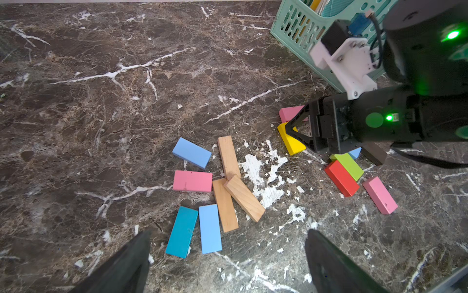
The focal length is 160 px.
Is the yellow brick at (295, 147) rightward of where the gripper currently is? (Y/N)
Y
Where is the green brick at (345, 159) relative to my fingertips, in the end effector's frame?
The fingertips will meet the green brick at (345, 159) after a gripper-frame move of 23.0 centimeters to the right, 7.9 centimeters down and 21.3 centimeters forward.
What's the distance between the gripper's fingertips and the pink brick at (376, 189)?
About 35.8 centimeters from the pink brick at (376, 189).
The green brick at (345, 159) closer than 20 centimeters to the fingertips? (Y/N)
N
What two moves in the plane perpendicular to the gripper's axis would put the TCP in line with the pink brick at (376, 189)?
Aligning the claw with the pink brick at (376, 189) in the gripper's frame takes 28.3 centimeters to the right and 12.3 centimeters down.
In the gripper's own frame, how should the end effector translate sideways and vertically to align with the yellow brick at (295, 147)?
It's 12.6 centimeters to the right and 5.5 centimeters down.
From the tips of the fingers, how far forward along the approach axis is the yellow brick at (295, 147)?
21.5 centimeters along the approach axis.
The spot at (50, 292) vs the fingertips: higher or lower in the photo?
The spot at (50, 292) is lower in the photo.
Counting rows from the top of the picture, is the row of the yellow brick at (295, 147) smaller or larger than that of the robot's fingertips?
The row number is smaller for the yellow brick at (295, 147).
